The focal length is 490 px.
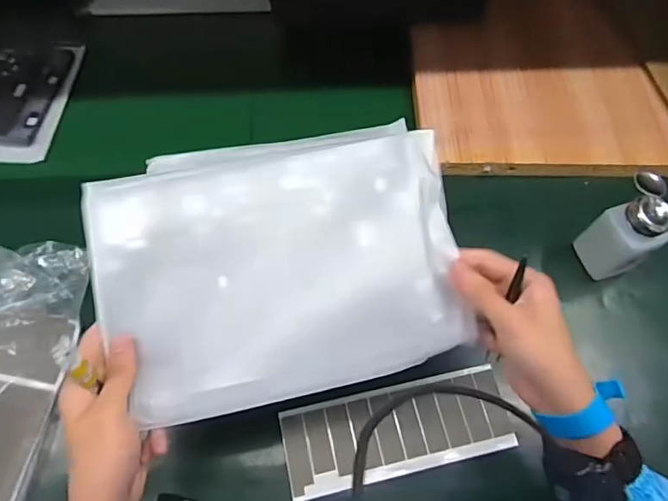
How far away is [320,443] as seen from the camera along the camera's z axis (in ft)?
1.524

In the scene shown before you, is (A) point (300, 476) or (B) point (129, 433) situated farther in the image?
(A) point (300, 476)

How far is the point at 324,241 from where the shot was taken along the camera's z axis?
393 millimetres

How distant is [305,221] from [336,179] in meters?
0.043

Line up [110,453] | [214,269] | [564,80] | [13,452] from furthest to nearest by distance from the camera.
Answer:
[564,80] > [13,452] > [214,269] > [110,453]

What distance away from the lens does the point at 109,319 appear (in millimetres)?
365

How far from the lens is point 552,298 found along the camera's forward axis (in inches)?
14.14

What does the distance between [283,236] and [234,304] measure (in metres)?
0.065

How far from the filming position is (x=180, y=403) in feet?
1.175

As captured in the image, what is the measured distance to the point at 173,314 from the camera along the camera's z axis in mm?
369

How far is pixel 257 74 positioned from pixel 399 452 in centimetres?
59.7

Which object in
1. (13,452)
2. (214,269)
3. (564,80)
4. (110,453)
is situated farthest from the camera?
(564,80)

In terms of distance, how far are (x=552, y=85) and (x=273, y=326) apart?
0.501 meters

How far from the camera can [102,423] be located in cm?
32.5

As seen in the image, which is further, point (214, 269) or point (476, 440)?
point (476, 440)

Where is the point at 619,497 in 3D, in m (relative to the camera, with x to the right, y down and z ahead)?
(0.192, 0.166, 0.323)

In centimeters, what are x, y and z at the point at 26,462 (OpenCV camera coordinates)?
(-27.8, 19.2, 45.5)

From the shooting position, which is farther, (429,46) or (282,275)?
(429,46)

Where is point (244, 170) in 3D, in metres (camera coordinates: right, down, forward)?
(-0.072, -0.064, 0.395)

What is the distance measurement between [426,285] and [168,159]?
0.305 meters

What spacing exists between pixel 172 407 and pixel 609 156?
0.559 metres

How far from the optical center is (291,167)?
1.312ft

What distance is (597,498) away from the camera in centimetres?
31.5
